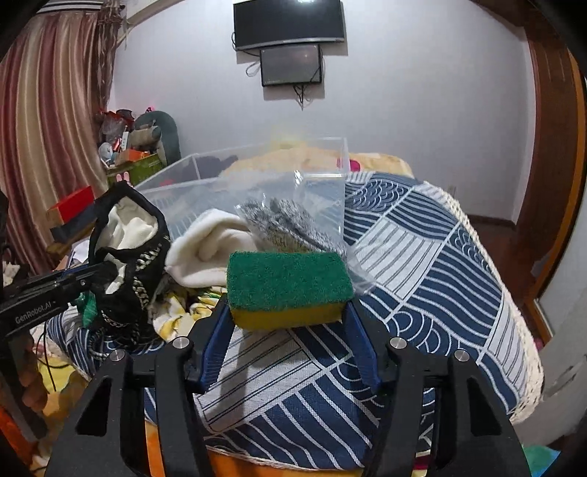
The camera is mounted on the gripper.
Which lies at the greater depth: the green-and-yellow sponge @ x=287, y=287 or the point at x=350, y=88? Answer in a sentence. It's the point at x=350, y=88.
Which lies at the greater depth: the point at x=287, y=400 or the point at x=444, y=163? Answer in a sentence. It's the point at x=444, y=163.
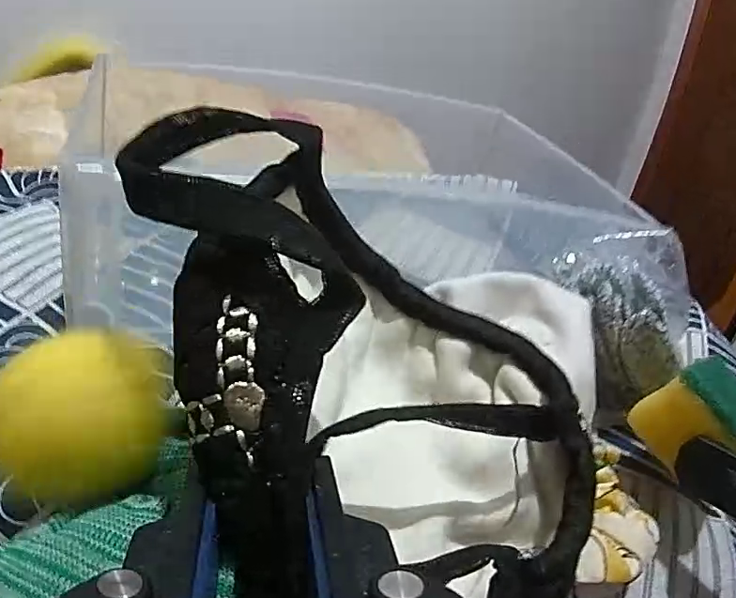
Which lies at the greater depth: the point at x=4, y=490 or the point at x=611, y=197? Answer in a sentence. It's the point at x=611, y=197.
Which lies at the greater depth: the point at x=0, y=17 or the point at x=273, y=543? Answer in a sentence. It's the point at x=0, y=17.
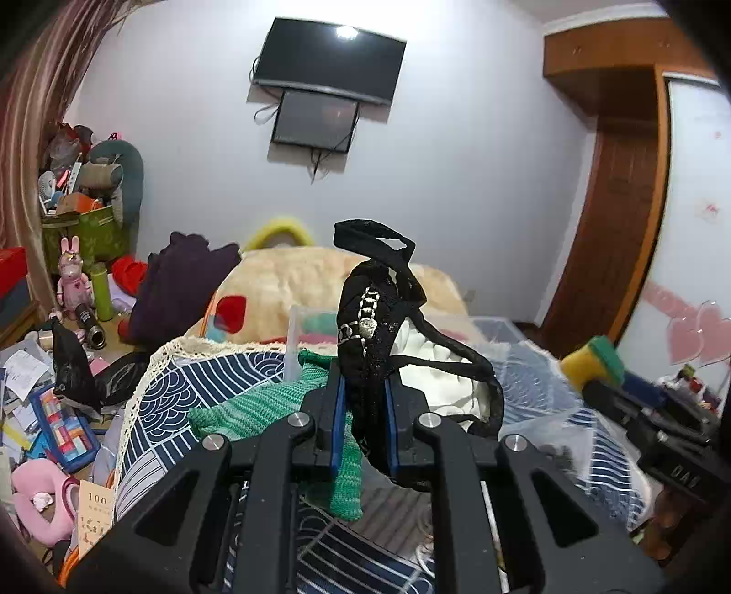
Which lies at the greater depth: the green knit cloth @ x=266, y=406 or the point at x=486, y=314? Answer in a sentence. It's the point at x=486, y=314.
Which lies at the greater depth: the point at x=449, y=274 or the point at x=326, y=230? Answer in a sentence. It's the point at x=449, y=274.
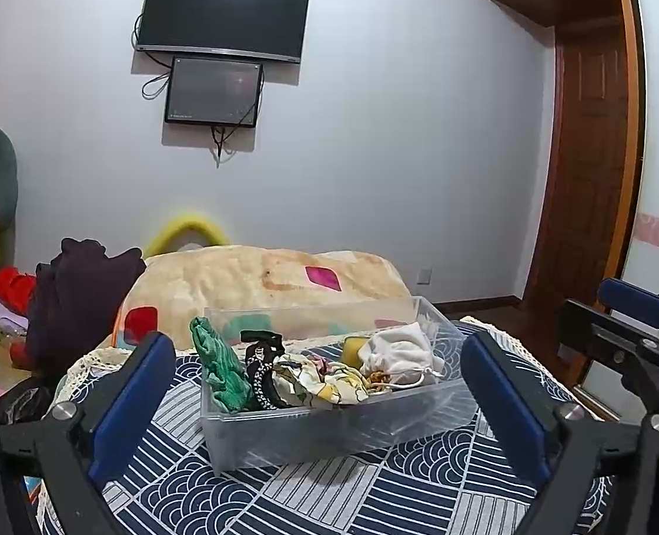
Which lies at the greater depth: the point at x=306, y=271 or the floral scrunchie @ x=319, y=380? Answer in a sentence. It's the point at x=306, y=271.
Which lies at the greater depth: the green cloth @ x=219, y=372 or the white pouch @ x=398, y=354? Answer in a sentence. It's the white pouch.
